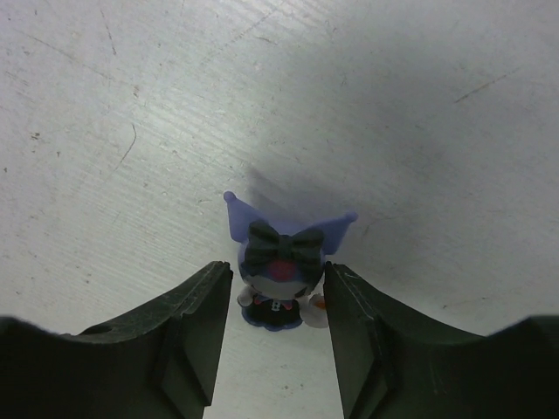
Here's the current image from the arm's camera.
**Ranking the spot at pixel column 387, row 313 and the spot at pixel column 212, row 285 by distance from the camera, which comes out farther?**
It would be the spot at pixel column 212, row 285.

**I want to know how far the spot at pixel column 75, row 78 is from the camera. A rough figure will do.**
15 cm from the camera.

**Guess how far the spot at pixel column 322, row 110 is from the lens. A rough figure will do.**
It's about 14 cm away.

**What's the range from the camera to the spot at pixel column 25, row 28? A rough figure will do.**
Somewhere near 14 cm.

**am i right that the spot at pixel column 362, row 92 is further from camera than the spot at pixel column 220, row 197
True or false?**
False

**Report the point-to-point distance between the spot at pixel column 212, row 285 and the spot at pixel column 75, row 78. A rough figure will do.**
It comes to 11 cm.

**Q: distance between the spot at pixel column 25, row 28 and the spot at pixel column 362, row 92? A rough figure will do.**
I get 14 cm.

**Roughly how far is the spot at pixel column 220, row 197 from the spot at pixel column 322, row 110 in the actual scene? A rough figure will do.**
6 cm

